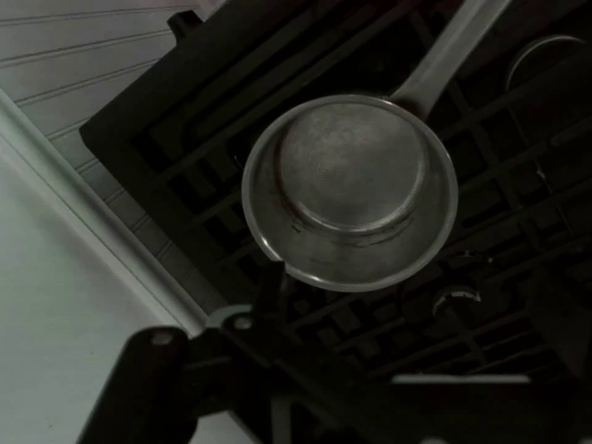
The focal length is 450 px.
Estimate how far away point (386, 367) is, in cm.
54.0
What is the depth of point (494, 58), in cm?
39.0
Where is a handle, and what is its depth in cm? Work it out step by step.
Position in the image: (417, 94)
Opposite edges: (437, 40), (464, 60)
Size in the image = sqrt((464 - 437)^2 + (60 - 40)^2) = 34 px
Actual size ≈ 2.2 cm
Depth = focal length * actual size / size in the image = 450 * 2.2 / 34 = 29.1 cm
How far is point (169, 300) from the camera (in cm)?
52.6
